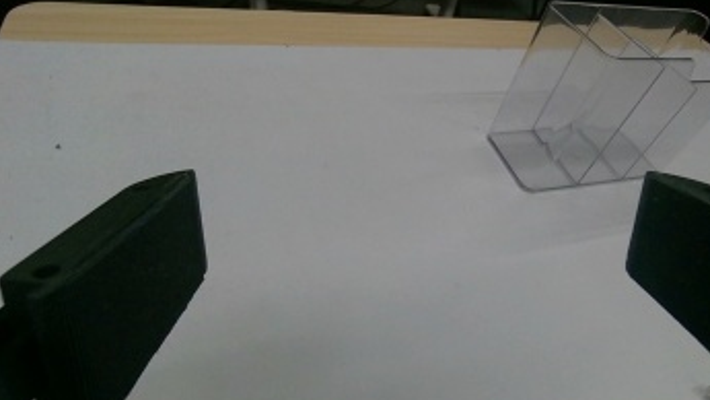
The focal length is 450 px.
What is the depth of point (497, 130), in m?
0.33
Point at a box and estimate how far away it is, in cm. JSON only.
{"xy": [610, 95], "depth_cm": 26.0}
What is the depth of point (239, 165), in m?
0.26
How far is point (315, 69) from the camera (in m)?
0.35
